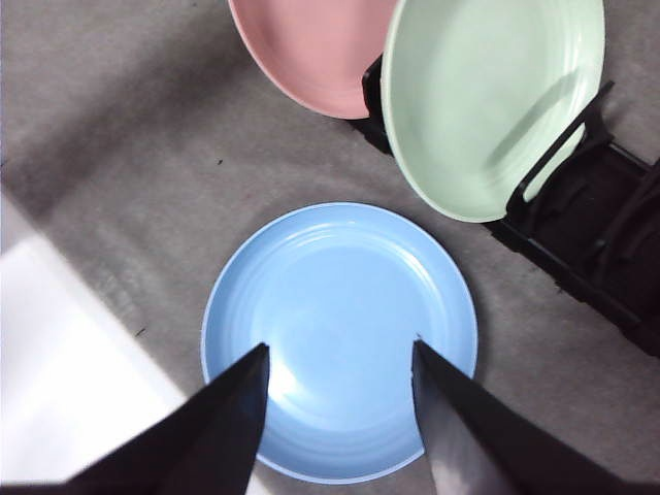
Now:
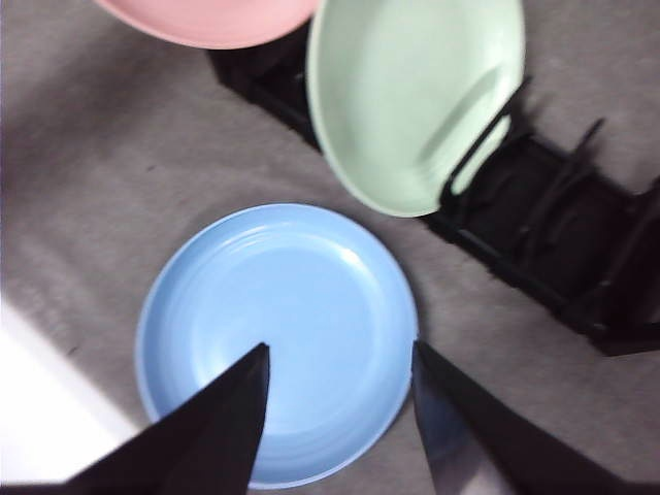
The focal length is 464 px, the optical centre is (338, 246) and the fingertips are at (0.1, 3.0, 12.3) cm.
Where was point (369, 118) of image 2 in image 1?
[438, 119]
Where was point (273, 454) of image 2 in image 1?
[325, 449]
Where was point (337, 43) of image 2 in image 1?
[412, 42]
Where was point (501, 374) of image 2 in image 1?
[564, 392]
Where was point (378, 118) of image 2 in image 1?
[448, 119]
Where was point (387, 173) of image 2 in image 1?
[453, 177]
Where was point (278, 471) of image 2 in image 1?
[328, 467]
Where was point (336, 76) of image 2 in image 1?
[408, 75]
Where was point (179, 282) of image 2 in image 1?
[243, 273]
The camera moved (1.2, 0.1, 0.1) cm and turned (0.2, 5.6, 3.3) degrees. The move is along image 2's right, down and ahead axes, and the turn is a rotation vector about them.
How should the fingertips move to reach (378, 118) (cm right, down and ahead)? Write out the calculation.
In image 1: (448, 119)
Lens distortion: small
Without the rotation = (448, 119) rotated by (-0.2, -5.6, -3.3) degrees = (394, 118)
Parallax in x = 394 - 378 = 16 px
Pixels from centre = 394 - 338 = 56 px
Depth = (focal length * move right - pixels from centre * move ahead) / parallax = (464 * 1.2 - 56 * 0.1) / 16 = (556.8 - 5.6) / 16 = 551.2 / 16 = 34.5 cm
Right of the camera = (x - centre x) * depth / focal length = (378 - 338) * 34.5 / 464 = 3.0 cm
Down from the camera = (y - centre y) * depth / focal length = (118 - 246) * 34.5 / 464 = -9.5 cm
Offset = (right, down, depth) - fingertips = (3.0, -9.5, 34.5) - (0.1, 3.0, 12.3) = (2.9, -12.5, 22.2) cm
Between the fingers? no
